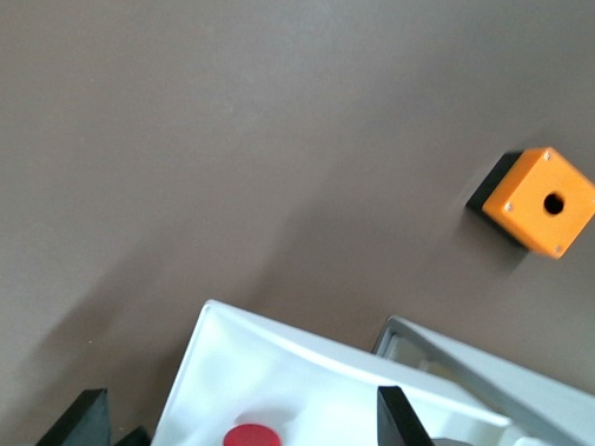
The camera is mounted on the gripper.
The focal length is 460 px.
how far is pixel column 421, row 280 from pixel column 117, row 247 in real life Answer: 30.9 centimetres
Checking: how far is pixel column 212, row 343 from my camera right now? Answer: 30.0 centimetres
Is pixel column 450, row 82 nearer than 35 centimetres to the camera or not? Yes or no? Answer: no
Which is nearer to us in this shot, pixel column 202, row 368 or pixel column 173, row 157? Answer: pixel column 202, row 368
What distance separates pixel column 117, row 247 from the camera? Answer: 42.9 centimetres
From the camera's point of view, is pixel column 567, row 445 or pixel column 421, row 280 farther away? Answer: pixel column 421, row 280
